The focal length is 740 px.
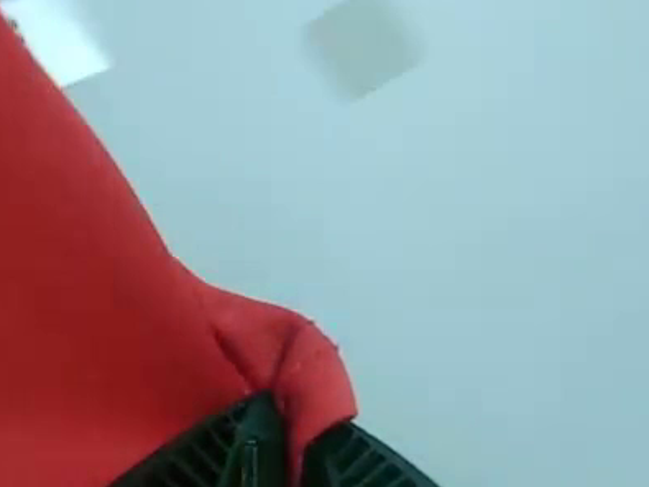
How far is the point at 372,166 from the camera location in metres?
0.457

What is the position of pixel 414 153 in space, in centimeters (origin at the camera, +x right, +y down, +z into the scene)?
(5.5, -5.4, 45.3)

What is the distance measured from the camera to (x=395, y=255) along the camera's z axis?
0.451 metres

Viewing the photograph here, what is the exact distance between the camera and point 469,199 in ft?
1.463

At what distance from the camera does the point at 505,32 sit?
448 millimetres

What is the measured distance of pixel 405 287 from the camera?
44.9cm

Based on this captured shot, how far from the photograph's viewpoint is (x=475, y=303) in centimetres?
44.0

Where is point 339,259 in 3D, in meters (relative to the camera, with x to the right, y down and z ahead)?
(0.009, 0.010, 0.457)

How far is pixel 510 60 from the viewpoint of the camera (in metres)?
0.446

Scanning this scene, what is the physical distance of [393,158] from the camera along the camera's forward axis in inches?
17.91

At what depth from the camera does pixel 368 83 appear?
45.9 centimetres

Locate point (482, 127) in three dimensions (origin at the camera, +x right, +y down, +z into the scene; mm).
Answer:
(95, -69, 447)
